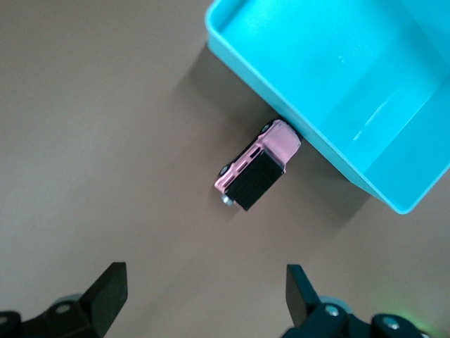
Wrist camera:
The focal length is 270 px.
gripper translation to the pink jeep toy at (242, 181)	Right: 1.3 in / up: 1.0 in / forward: 7.1 in.
